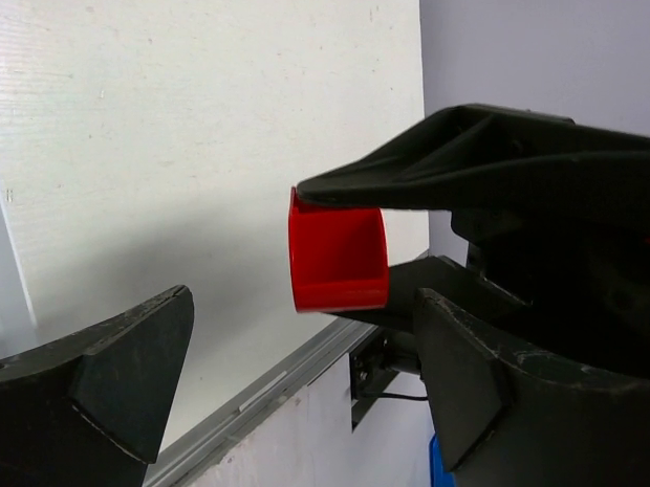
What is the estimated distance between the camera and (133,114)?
0.270 meters

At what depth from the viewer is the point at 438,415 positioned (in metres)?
0.117

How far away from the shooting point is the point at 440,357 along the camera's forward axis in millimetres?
114

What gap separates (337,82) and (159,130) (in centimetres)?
25.7

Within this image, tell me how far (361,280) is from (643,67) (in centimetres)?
70.1

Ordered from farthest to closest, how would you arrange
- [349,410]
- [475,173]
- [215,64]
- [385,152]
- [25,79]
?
[349,410]
[215,64]
[25,79]
[385,152]
[475,173]

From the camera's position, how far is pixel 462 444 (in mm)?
97

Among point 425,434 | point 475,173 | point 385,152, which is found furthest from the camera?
point 425,434

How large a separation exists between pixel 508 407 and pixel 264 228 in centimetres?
32.9

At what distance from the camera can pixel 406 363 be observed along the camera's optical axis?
58.4 cm

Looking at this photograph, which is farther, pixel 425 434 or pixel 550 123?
pixel 425 434

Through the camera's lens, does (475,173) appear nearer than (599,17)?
Yes

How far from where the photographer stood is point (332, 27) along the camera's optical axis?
46.6 centimetres

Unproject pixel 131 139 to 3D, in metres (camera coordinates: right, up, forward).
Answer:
(-0.129, 0.069, 0.271)

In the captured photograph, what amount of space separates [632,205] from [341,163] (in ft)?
1.322

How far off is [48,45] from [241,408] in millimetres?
315

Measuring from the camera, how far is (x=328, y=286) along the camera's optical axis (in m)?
0.138

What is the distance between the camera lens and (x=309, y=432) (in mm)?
464

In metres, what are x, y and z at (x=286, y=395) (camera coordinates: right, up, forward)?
(-0.040, -0.160, 0.429)

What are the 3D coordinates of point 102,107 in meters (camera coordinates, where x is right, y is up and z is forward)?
(-0.139, 0.085, 0.252)

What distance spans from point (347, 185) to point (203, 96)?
0.733 ft

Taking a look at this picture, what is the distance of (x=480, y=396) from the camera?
8.6cm
